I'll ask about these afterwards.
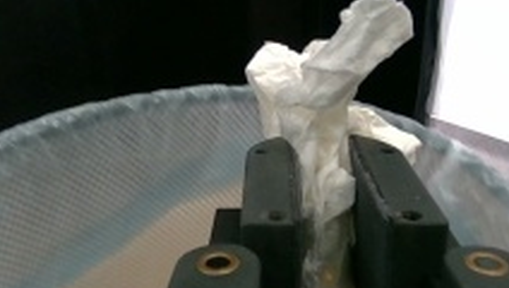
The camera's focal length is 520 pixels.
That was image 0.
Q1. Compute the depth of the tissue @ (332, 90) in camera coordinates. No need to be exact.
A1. 4 inches

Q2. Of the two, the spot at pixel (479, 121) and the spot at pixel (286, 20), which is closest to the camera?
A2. the spot at pixel (286, 20)

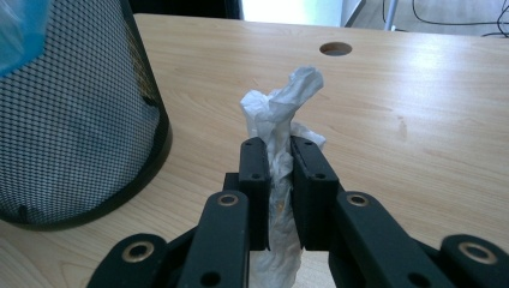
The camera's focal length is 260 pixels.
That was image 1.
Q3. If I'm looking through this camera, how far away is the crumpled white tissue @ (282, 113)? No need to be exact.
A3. 4 inches

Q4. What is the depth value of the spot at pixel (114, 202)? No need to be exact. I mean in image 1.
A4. 9 inches

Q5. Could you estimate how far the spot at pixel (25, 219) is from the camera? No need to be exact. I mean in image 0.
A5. 10 inches

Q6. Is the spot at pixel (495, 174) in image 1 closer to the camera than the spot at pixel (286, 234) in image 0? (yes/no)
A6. no

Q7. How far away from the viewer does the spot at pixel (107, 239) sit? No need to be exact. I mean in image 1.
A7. 9 inches

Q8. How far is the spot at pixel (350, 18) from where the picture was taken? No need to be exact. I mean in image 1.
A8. 71 inches

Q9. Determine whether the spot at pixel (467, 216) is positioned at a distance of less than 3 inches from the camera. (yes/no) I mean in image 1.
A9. no

